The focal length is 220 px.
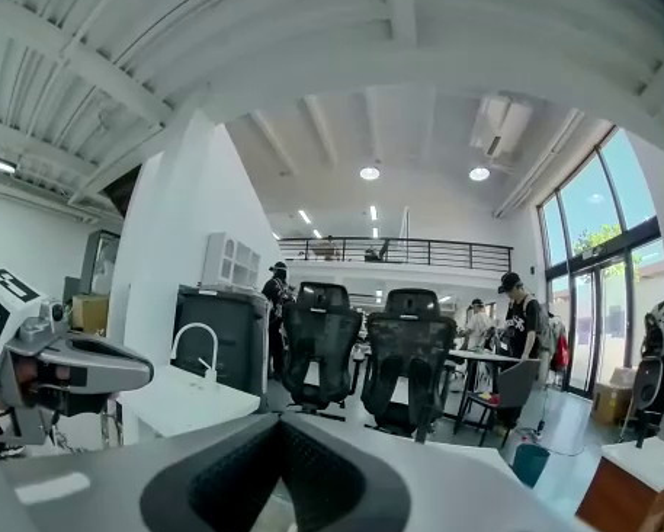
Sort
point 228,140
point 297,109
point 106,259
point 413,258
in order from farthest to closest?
point 413,258, point 297,109, point 228,140, point 106,259

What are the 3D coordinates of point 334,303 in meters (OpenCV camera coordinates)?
(0.021, 0.221, 1.314)

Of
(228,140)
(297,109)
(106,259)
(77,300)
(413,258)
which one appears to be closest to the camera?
(77,300)

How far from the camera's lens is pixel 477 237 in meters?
6.081

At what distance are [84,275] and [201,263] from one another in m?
1.572

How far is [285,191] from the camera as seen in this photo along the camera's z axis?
6700mm

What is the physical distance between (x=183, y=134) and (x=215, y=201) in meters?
1.595

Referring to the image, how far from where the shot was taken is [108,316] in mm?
1253

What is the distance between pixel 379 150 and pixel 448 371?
19.776ft

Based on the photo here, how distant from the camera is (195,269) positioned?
7.498ft

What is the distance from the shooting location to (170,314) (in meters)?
1.099

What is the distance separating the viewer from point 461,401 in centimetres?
173.0

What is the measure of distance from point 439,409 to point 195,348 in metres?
1.528

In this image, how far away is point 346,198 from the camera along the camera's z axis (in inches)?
258.92

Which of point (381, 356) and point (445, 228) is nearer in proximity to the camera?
point (381, 356)

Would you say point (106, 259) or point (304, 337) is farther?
point (106, 259)

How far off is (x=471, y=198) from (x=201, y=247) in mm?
7073

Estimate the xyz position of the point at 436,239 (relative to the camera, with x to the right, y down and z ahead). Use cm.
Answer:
(303.6, -82.3, 638.5)

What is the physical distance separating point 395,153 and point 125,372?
697.1 centimetres

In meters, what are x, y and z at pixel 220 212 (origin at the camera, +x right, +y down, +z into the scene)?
(-1.497, -0.779, 2.754)

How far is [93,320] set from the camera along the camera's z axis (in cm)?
118.0

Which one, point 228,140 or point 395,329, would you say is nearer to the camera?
point 395,329

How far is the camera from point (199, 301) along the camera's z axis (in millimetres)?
1181
